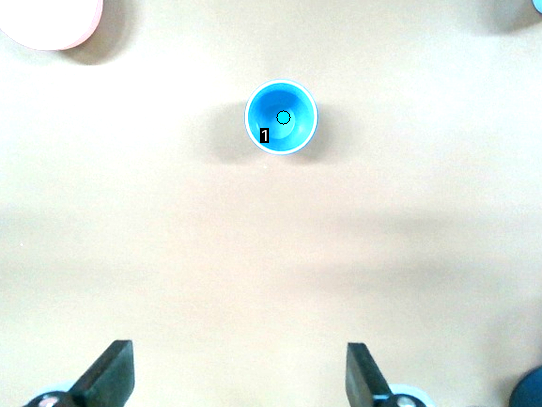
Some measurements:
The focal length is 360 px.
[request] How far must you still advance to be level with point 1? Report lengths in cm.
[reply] ~35.3 cm.
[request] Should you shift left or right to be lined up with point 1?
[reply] Right.
